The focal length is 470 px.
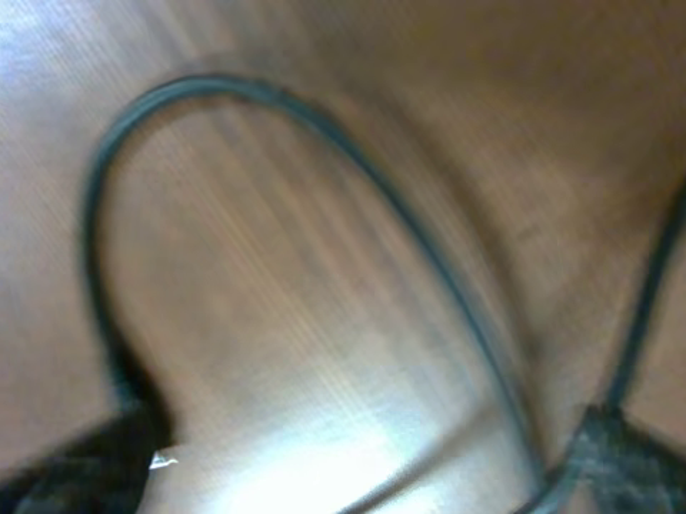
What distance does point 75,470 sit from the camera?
0.228 ft

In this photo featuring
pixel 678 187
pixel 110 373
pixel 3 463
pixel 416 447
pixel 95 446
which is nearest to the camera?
pixel 95 446

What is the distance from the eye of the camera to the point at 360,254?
0.479 ft

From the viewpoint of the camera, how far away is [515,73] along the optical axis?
127 millimetres

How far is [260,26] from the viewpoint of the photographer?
0.459 ft

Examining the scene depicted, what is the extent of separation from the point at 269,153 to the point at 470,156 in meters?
0.062

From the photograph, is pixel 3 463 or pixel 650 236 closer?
pixel 650 236

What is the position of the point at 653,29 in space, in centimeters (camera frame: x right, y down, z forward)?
(8.3, -6.1, 11.7)

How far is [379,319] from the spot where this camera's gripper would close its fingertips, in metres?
0.056

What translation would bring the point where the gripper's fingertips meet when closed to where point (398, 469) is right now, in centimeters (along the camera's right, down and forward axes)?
(1.3, 3.8, 6.2)

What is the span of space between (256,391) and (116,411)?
0.191 feet

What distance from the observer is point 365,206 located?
143 mm

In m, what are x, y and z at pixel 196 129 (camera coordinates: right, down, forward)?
(-0.046, -0.041, 0.150)

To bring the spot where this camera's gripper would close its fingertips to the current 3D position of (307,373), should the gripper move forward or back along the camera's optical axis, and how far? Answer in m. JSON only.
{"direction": "forward", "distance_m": 0.063}

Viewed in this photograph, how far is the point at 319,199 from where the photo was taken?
0.478 ft

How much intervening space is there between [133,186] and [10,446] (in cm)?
12.3

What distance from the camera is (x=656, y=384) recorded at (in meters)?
0.133

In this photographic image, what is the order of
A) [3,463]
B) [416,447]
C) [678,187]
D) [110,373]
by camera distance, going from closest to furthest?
[678,187], [416,447], [110,373], [3,463]

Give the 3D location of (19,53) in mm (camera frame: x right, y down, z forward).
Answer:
(-107, -68, 159)

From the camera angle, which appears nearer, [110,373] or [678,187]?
[678,187]

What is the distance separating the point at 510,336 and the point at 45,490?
0.119 meters

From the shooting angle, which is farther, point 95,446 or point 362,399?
point 362,399

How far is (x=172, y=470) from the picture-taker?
178mm

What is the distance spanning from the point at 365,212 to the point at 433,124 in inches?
1.29

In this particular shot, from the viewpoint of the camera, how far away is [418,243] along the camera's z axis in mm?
141

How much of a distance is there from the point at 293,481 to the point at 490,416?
0.074 m

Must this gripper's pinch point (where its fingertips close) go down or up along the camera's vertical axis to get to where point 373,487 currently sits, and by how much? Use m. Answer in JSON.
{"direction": "down", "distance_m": 0.045}
